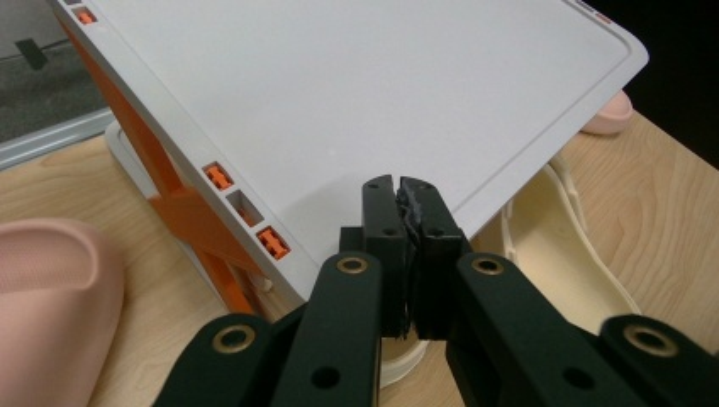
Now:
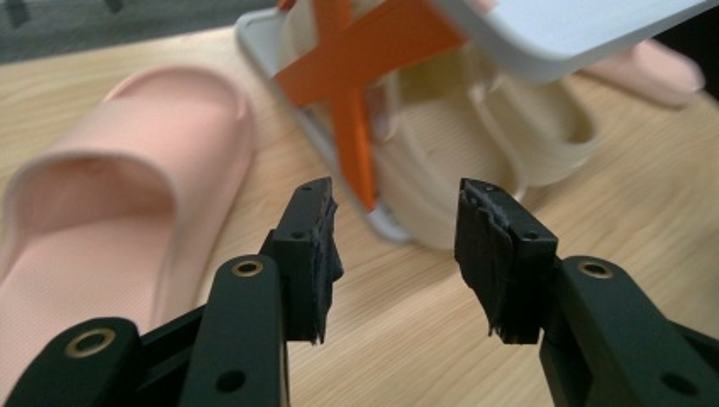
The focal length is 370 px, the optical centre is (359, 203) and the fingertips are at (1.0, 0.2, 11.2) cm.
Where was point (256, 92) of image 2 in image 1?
[134, 217]
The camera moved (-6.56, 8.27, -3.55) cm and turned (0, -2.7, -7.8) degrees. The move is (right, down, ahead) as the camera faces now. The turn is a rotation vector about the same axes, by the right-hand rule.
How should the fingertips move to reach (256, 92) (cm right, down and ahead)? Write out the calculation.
Same point in image 1: (134, 217)
Lens distortion: small
Corrected for the turn = (134, 217) rotated by (0, 2.7, 7.8) degrees = (157, 188)
Disparity in x = 157 − 256 = -99 px
Pixels from centre = 157 − 359 = -202 px
Depth = (focal length × move right − pixels from centre × move ahead) / disparity = (370 × (-6.56) − (-202) × (-3.55)) / (-99) = (-2427.2 − 717.1) / (-99) = -3144.3 / (-99) = 31.8 cm
Right of the camera = (x − centre x) × depth / focal length = (256 − 359) × 31.8 / 370 = -8.9 cm
Down from the camera = (y − centre y) × depth / focal length = (92 − 203) × 31.8 / 370 = -9.5 cm
From the fingertips = (right, down, depth) − fingertips = (-8.9, -9.5, 31.8) − (1.0, 0.2, 11.2) = (-9.9, -9.7, 20.6) cm
Between the fingers? no
